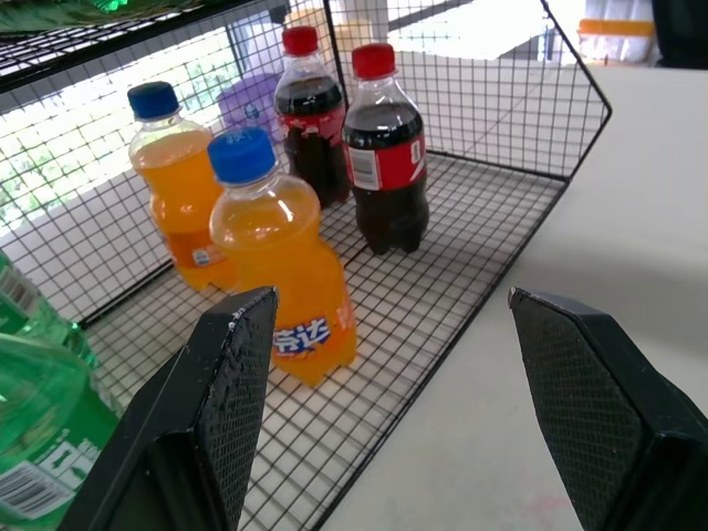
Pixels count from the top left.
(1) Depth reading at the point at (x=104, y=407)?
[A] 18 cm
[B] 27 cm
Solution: [A] 18 cm
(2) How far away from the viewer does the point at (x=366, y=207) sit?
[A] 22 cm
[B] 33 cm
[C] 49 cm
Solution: [B] 33 cm
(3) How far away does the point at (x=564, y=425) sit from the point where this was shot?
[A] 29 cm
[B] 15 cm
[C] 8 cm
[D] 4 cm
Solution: [C] 8 cm
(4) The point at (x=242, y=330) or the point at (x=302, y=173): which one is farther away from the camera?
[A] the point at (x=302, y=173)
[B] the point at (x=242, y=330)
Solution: [A] the point at (x=302, y=173)
